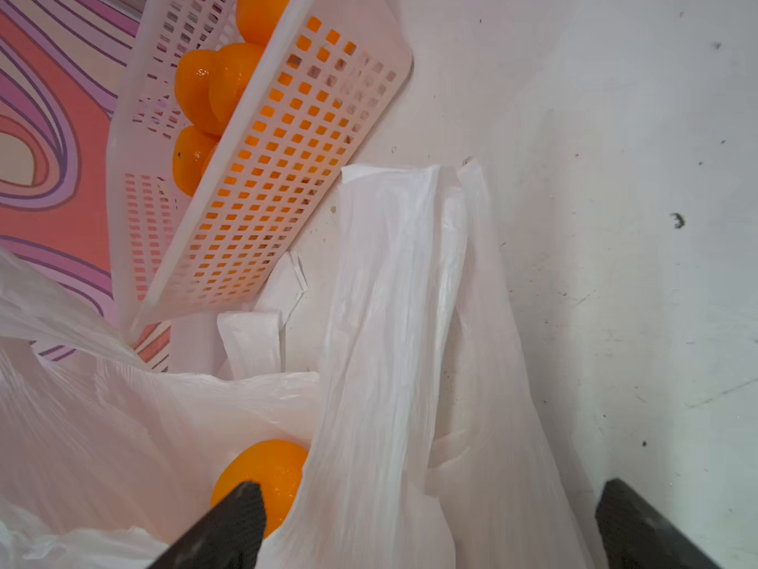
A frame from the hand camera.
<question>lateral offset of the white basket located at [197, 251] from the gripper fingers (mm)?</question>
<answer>164 millimetres to the left</answer>
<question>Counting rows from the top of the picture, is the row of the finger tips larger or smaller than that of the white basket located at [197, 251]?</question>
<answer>larger</answer>
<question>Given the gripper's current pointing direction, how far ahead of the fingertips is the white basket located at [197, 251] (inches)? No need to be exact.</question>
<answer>7 inches</answer>
